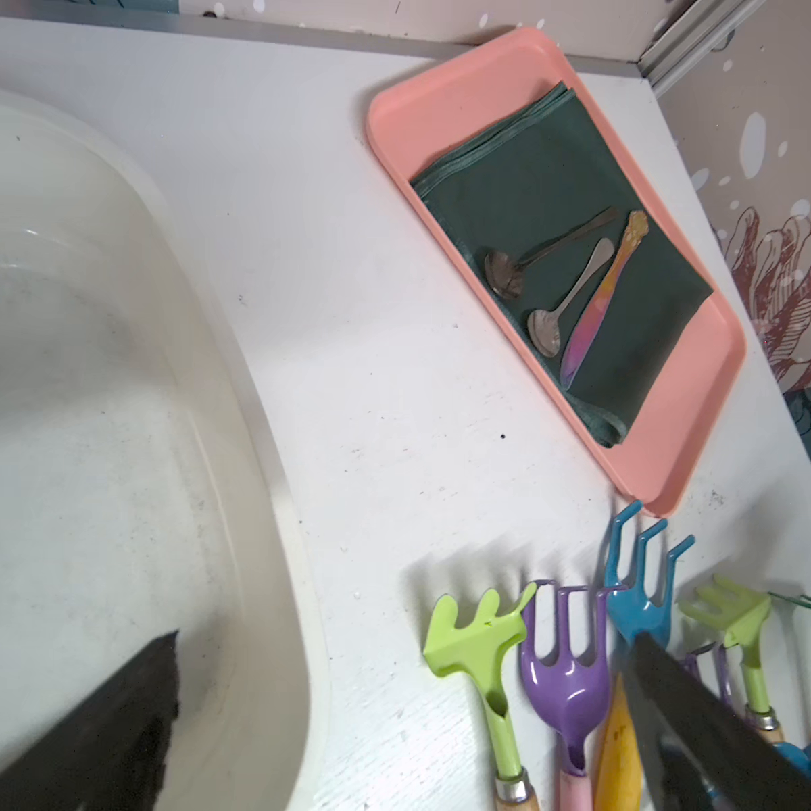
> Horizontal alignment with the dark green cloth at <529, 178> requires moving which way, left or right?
right
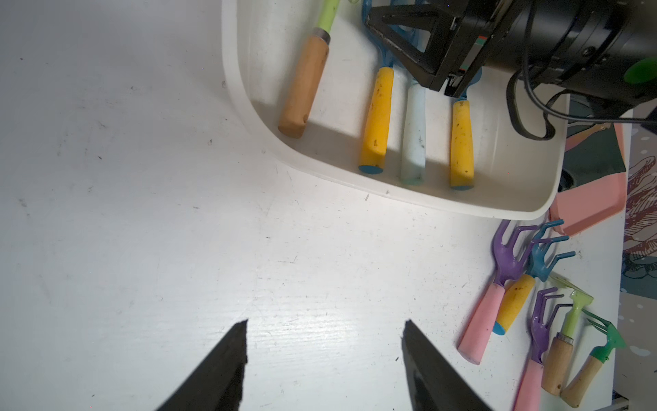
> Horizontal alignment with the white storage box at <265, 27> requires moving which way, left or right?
left
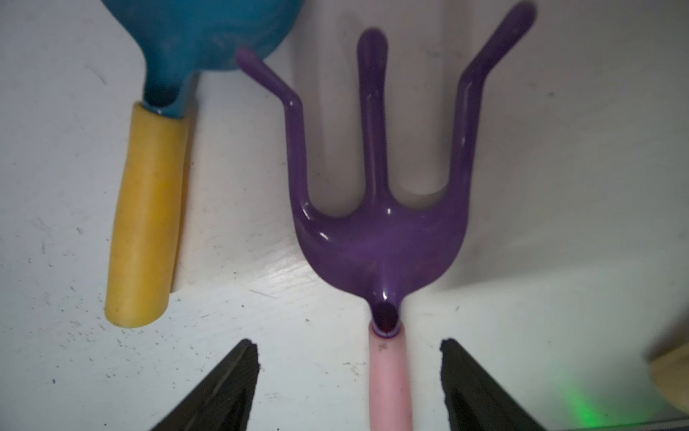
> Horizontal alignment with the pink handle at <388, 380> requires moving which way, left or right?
right
